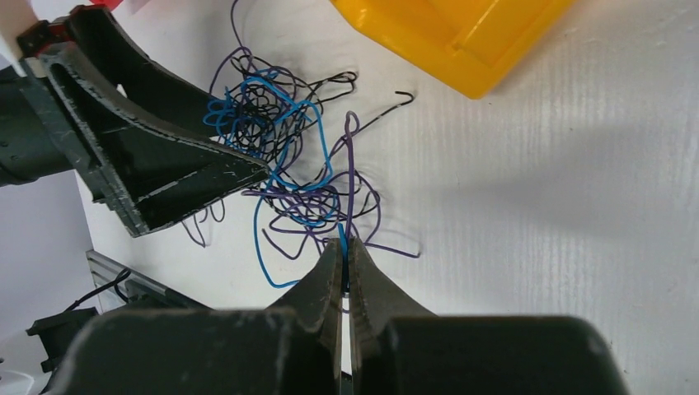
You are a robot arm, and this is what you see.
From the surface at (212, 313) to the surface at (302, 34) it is 25 centimeters.
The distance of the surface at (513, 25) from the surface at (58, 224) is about 82 centimeters.
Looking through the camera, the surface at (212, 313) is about 3 centimeters away.
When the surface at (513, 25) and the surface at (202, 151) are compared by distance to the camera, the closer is the surface at (513, 25).
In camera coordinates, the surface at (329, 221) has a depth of 27 centimeters.
